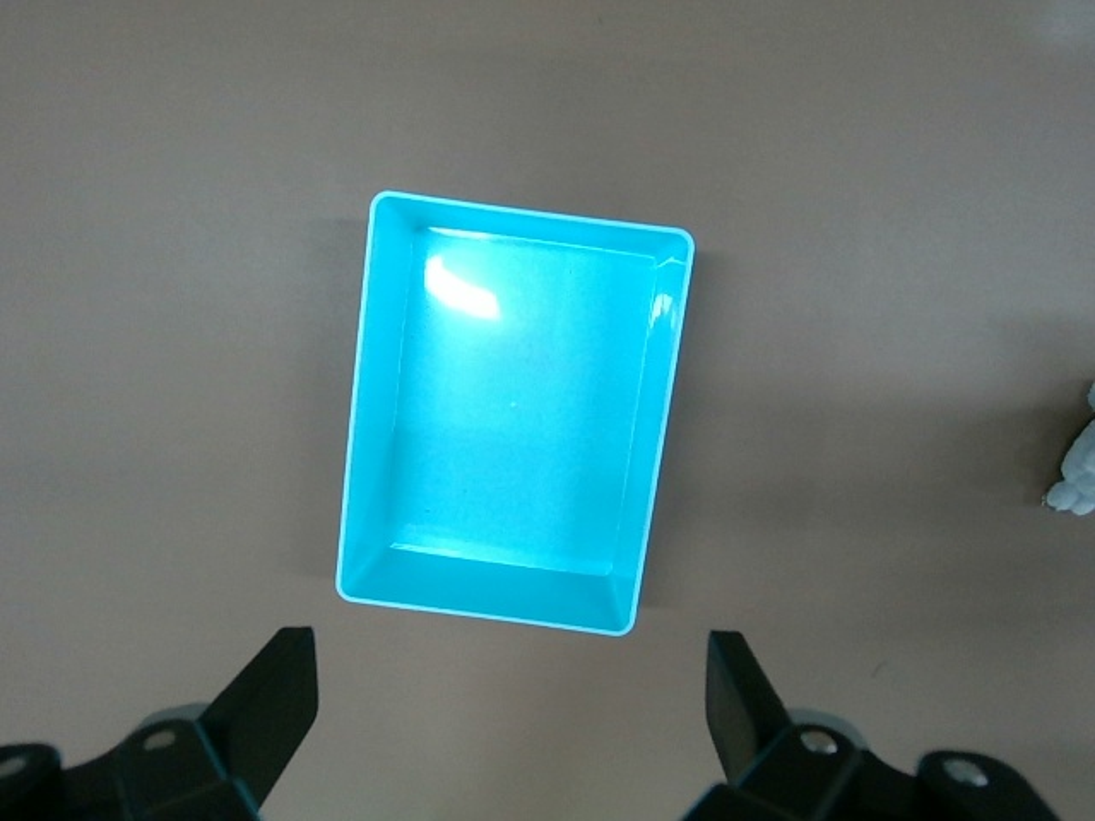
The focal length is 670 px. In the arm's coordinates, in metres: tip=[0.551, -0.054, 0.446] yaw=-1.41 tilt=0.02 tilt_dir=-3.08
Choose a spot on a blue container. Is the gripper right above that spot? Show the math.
Blue container: at (515, 413)
Going straight down, the gripper lands at: (543, 434)
Offset right in the image ~ -0.024 m
Offset up in the image ~ 0.021 m
Image right, in the arm's axes = (cos(yaw), sin(yaw)) = (cos(-1.41), sin(-1.41)) = (0.160, -0.987)
Image up, in the arm's axes = (-sin(yaw), cos(yaw)) = (0.987, 0.160)
Move = offset right * image right + offset up * image up = -0.024 * (0.160, -0.987) + 0.021 * (0.987, 0.160) = (0.017, 0.027) m
Goal = tip + move = (0.551, -0.054) + (0.017, 0.027) = (0.568, -0.027) m
Length of the move = sqrt(0.017**2 + 0.027**2) = 0.032 m
Lined up (within 0.02 m)? 0.032 >= 0.02, so no
